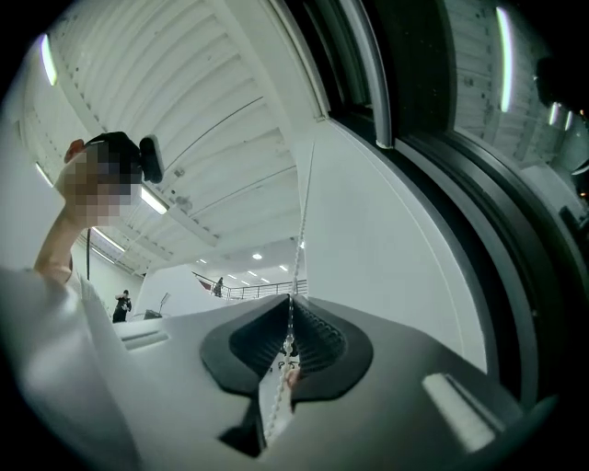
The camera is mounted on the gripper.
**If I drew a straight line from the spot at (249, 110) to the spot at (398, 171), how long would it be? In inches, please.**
47.3 in

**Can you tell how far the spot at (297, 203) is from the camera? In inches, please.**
67.9 in

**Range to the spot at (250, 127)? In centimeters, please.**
100.2 cm

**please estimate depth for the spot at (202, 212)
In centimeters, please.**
178.4 cm

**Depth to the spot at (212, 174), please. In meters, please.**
1.340 m

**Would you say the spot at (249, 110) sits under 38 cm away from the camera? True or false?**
False

